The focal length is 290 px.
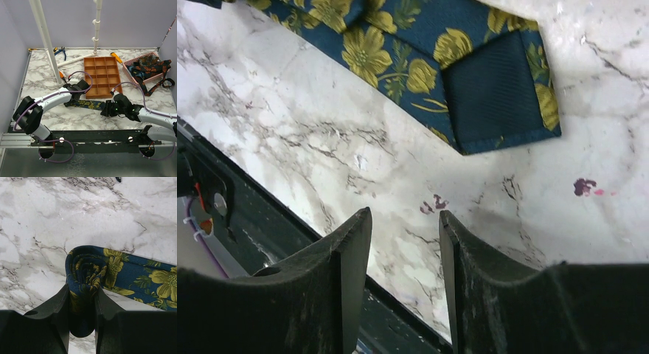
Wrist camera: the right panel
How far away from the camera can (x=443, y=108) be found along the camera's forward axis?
154 millimetres

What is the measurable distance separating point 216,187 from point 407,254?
0.282 metres

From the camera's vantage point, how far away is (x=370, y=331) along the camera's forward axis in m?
0.248

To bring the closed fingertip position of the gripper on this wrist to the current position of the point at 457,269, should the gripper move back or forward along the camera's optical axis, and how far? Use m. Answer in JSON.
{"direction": "back", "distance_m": 0.065}

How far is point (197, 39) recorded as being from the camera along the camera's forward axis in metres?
0.310

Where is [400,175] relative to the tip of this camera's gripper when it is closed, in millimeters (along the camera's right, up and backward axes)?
(-4, 22, -43)

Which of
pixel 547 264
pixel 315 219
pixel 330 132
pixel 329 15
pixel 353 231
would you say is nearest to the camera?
pixel 353 231

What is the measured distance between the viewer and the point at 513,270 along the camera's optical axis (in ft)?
0.236

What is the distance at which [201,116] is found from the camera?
1.138 feet

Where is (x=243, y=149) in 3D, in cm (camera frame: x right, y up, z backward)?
(-18.4, 3.1, -30.6)

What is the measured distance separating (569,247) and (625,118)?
2.53 inches

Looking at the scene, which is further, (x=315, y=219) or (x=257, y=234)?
(x=257, y=234)

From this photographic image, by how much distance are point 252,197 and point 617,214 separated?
33.6cm

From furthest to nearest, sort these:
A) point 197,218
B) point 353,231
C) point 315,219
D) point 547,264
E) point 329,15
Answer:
point 197,218 → point 315,219 → point 329,15 → point 547,264 → point 353,231

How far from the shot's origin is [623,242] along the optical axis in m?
0.128

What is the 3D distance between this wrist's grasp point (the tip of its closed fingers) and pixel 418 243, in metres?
0.054

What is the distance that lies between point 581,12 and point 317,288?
0.142 m

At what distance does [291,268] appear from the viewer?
7.6 centimetres

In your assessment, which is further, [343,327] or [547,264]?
[547,264]

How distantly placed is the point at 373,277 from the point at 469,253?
162 millimetres

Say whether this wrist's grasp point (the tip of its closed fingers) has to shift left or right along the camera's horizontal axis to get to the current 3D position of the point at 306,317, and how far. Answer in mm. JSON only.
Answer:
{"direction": "left", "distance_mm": 19}

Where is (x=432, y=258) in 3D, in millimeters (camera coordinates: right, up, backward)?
(11, -53, -193)

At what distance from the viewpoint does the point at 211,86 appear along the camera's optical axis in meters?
0.315

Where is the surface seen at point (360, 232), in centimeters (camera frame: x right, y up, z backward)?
(-2.3, -2.3, -12.2)

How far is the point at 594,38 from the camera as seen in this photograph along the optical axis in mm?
118

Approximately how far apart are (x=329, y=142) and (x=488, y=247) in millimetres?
167

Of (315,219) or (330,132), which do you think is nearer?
(330,132)
